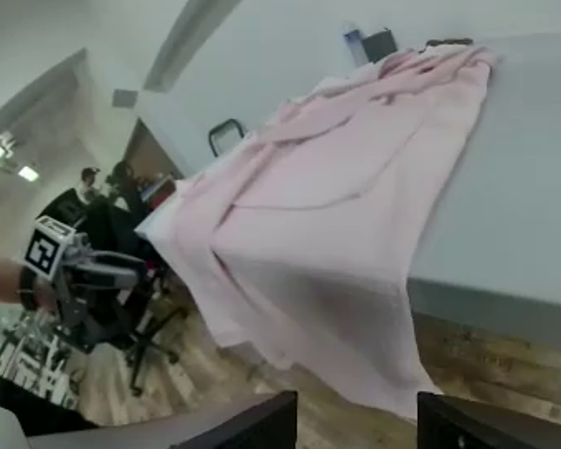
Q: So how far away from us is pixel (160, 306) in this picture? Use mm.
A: Approximately 2037 millimeters.
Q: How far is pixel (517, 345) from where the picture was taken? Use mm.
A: Approximately 472 millimeters.
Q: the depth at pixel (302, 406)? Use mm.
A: Approximately 758 millimeters.
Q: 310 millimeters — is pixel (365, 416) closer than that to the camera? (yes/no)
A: No.
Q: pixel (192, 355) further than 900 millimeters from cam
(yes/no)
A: Yes.
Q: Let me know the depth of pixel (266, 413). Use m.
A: Approximately 0.069 meters.
